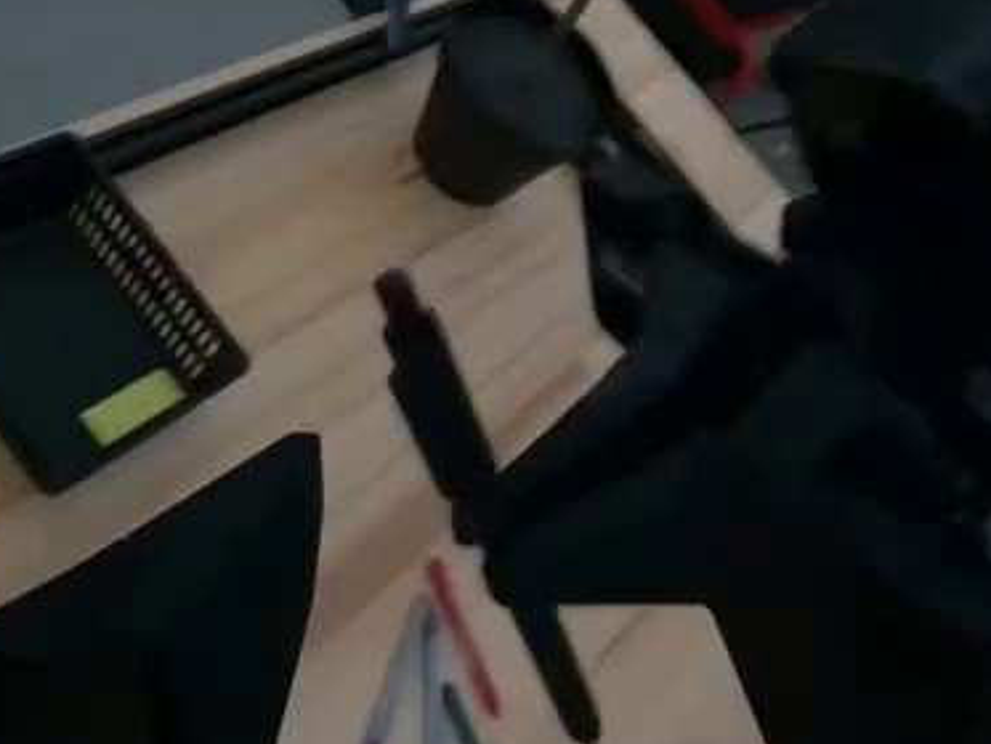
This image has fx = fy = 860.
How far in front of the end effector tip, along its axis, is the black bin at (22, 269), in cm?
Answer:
32.7 cm.
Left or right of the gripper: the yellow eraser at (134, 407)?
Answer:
That's left.
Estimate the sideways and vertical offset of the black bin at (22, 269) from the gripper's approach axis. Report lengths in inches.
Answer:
The sideways and vertical offset from the gripper's axis to the black bin at (22, 269) is 8.8 in to the left and 2.6 in down.
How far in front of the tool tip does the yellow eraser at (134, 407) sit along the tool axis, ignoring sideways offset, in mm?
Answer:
294 mm more.
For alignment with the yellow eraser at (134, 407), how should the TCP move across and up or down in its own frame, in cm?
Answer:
The gripper should go 16.2 cm to the left and 12.8 cm down.
